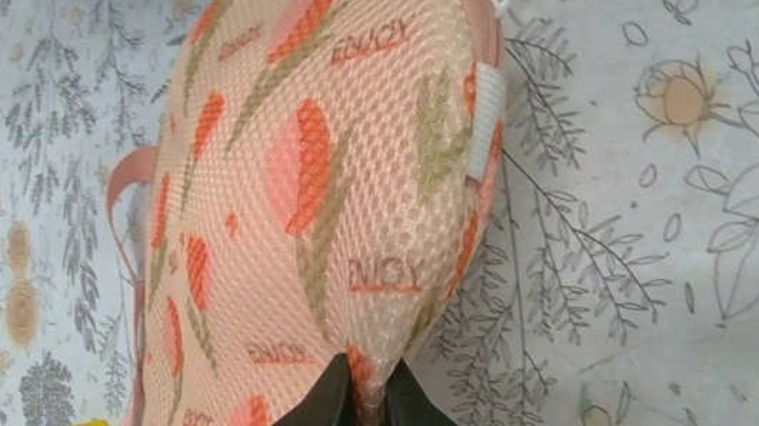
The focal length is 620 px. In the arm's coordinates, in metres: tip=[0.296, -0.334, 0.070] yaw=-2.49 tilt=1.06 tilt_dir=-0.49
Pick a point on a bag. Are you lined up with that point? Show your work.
Bag: pixel (320, 166)
Spot straight below the gripper: (478, 349)
Error right in the image ~ -0.003 m
Error up in the image ~ 0.045 m
Image right, in the arm's axes = (cos(yaw), sin(yaw)) = (cos(-2.49), sin(-2.49)) = (-0.795, -0.606)
Image up, in the arm's axes = (-sin(yaw), cos(yaw)) = (0.606, -0.795)
Move = error right * image right + error up * image up = -0.003 * (-0.795, -0.606) + 0.045 * (0.606, -0.795) = (0.030, -0.034) m
New position = tip + move = (0.296, -0.334) + (0.030, -0.034) = (0.326, -0.368) m
Distance to move = sqrt(0.030**2 + (-0.034)**2) = 0.045 m
Lined up (within 0.02 m)? 0.045 >= 0.02, so no
